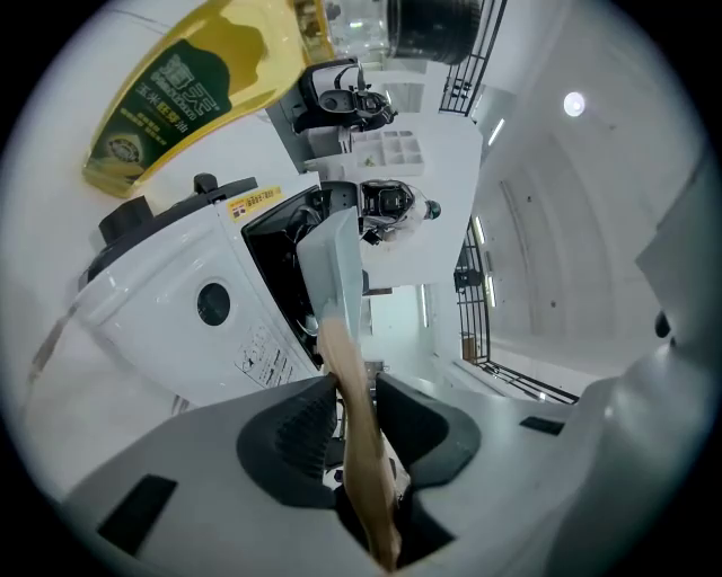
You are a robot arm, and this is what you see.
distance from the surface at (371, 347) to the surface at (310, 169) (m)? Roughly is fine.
Approximately 4.2 m
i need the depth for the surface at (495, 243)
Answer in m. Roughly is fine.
Approximately 4.5 m
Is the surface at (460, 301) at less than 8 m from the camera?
Yes
